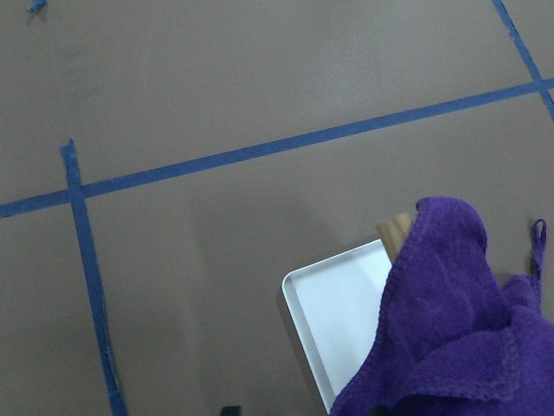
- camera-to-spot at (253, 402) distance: 26.8 cm
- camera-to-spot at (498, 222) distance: 32.4 cm
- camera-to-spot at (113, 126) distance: 30.4 cm
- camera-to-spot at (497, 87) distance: 35.8 cm
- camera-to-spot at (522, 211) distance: 33.0 cm
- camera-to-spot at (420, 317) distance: 16.8 cm
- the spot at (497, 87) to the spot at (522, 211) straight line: 11.3 cm
